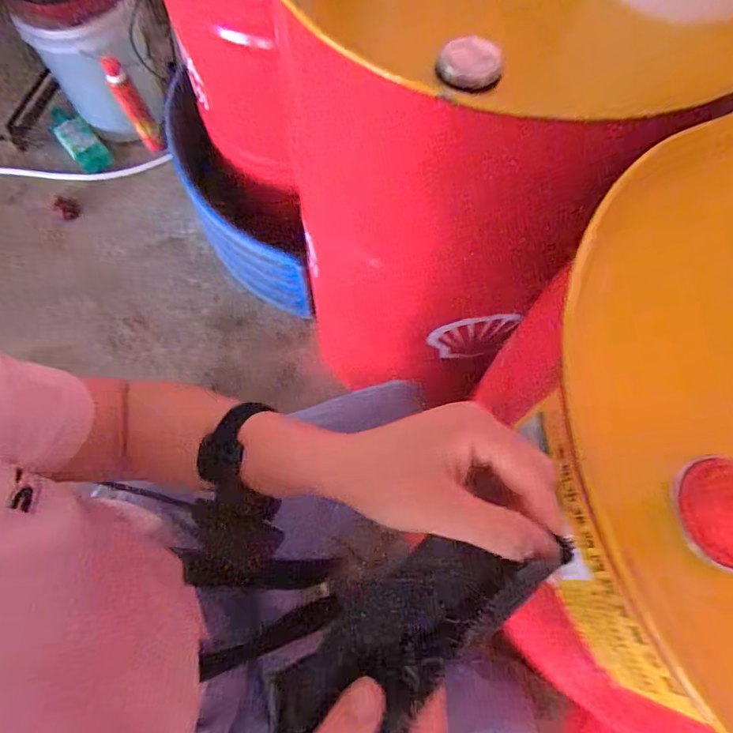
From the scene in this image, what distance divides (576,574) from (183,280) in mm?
1372

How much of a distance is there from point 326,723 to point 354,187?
120.0cm

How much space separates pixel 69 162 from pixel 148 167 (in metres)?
0.263

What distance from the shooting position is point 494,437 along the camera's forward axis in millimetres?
232

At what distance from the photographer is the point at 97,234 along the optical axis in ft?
4.752

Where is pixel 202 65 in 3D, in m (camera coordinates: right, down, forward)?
(-0.357, -0.656, 1.015)

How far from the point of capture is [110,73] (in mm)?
1315

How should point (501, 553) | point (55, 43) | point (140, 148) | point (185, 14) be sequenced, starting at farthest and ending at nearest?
point (140, 148) → point (55, 43) → point (185, 14) → point (501, 553)

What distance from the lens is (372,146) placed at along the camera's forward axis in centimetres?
113.1

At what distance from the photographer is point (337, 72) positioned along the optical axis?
944mm

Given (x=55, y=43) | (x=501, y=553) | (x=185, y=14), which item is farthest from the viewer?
(x=55, y=43)

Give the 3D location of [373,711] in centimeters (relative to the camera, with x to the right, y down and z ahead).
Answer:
(0.3, 16.0, 21.6)

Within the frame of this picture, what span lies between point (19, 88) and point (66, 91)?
12.2cm

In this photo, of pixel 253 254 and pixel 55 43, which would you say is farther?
pixel 55 43

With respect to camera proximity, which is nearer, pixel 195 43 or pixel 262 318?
pixel 195 43

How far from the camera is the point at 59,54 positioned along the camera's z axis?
1.329 meters

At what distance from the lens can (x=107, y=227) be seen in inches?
57.68

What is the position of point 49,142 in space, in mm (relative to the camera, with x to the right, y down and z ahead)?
(-1008, -712, 1482)

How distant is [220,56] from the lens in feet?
3.213

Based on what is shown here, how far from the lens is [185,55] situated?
1.022 meters

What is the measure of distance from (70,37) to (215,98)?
0.570 meters

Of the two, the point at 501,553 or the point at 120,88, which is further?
the point at 120,88

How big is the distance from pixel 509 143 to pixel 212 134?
720 mm
